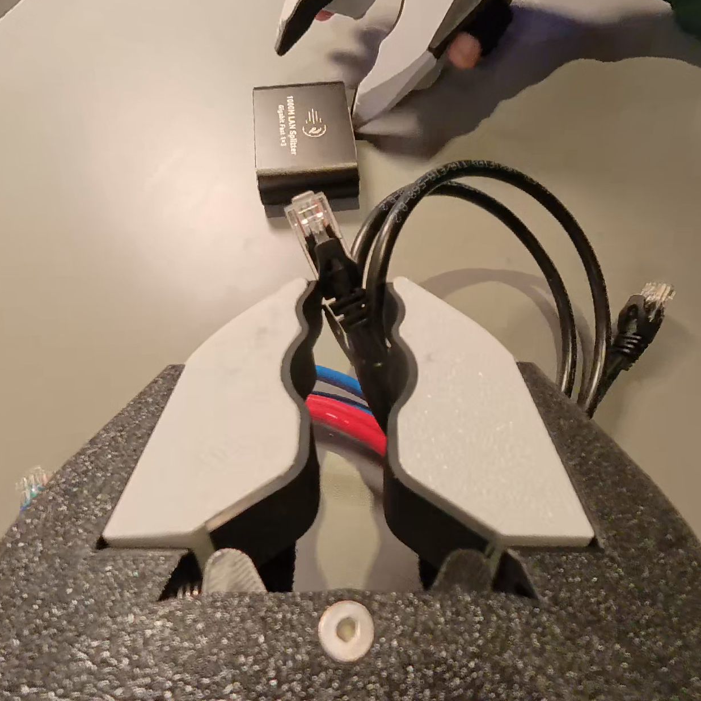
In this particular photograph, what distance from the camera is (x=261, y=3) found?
30.5 cm

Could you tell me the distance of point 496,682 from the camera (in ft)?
0.159

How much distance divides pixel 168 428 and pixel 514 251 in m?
0.195

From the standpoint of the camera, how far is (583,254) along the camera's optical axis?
0.624 feet

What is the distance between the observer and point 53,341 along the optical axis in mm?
205

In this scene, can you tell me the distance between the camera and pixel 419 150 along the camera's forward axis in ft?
0.824

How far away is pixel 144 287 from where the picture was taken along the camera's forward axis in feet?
0.709

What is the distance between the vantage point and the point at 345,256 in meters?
0.133

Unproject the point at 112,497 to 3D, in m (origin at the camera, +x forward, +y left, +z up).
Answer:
(0.069, 0.035, -0.021)

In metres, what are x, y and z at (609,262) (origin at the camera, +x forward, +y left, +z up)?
(0.223, -0.127, 0.045)

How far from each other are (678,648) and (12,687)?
7.3 cm

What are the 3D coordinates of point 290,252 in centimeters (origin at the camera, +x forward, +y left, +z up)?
(22.4, 3.0, 5.1)

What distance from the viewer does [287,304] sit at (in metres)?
0.112

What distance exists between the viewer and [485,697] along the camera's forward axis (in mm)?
47
